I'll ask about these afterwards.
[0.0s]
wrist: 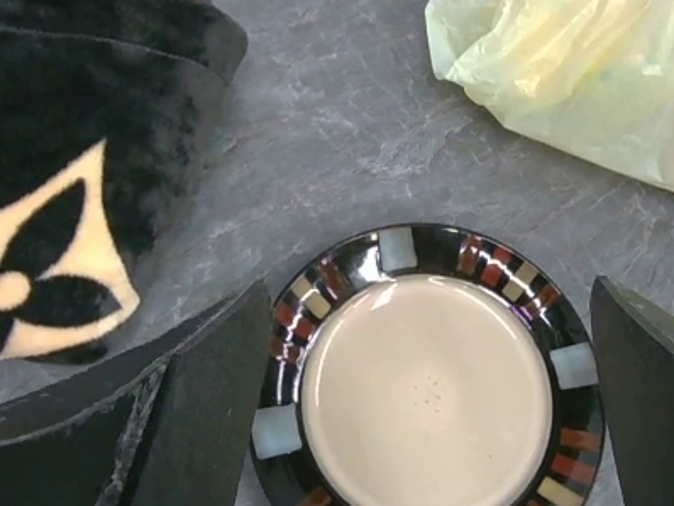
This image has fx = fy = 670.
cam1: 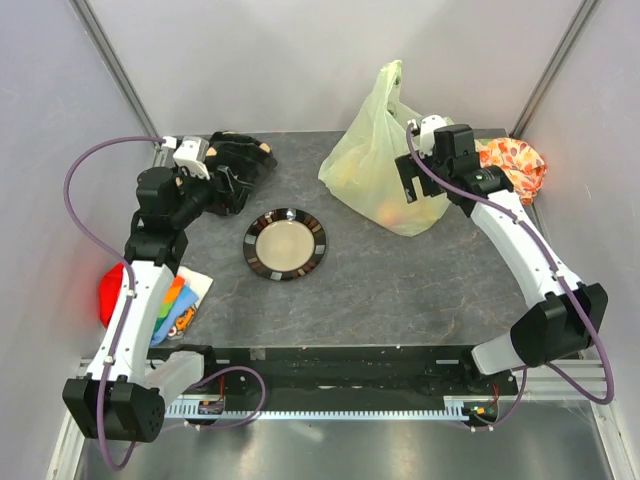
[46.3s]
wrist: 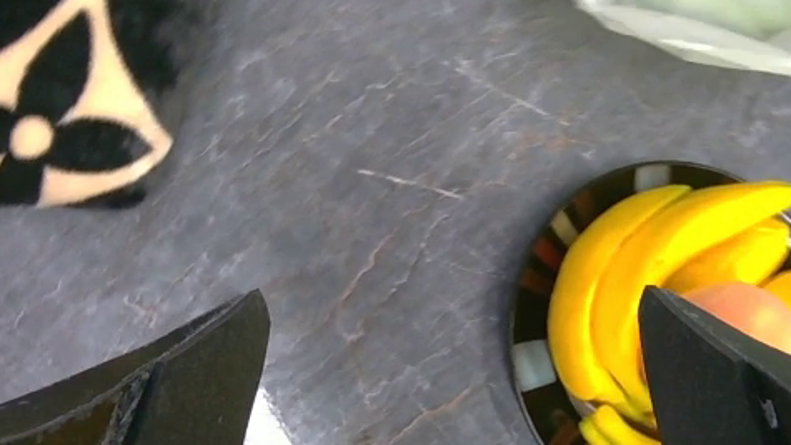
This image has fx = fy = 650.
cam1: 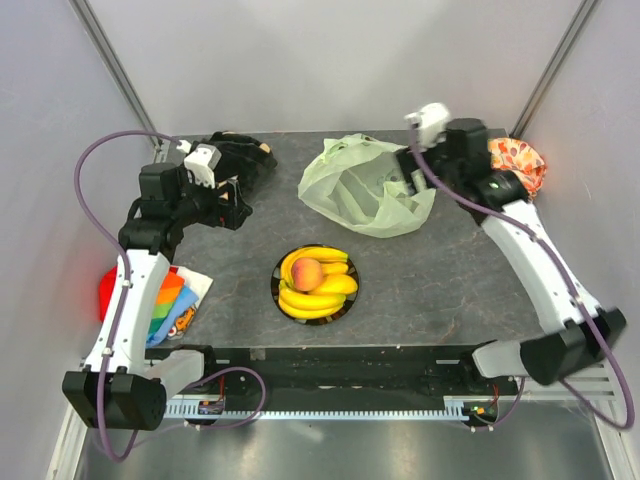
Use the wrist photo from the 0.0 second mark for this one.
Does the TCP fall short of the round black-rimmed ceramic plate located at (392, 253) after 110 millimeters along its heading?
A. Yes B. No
A

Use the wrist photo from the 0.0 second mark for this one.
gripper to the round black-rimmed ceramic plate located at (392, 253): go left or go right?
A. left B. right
A

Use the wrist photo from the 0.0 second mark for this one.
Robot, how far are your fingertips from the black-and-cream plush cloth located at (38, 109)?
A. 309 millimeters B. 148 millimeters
A

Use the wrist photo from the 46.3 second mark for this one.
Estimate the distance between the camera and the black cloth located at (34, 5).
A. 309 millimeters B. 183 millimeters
A

